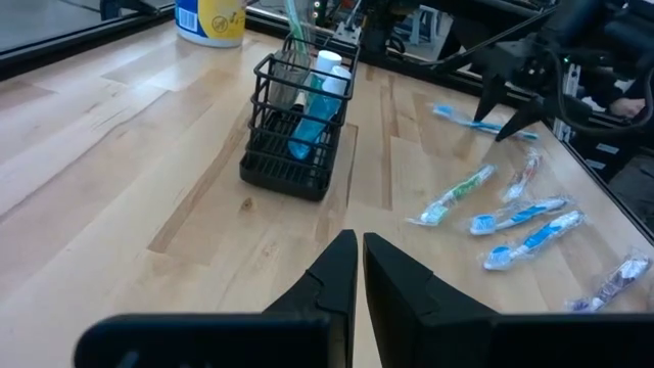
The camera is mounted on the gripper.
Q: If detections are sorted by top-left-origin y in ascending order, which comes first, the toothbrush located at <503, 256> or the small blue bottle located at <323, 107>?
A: the small blue bottle
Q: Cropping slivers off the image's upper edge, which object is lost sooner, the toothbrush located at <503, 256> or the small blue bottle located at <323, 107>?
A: the small blue bottle
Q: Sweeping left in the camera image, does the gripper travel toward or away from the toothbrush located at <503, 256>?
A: away from
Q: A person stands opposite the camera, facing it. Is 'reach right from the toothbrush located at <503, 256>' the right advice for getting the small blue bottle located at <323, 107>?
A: yes
